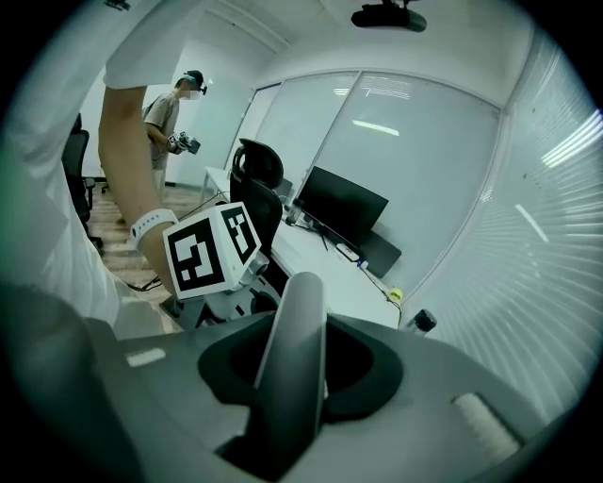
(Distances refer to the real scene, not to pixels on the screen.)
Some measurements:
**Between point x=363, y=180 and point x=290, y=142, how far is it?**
95.6cm

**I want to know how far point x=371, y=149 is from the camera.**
90.4cm

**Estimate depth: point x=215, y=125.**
195.5cm

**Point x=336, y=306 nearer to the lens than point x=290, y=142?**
yes

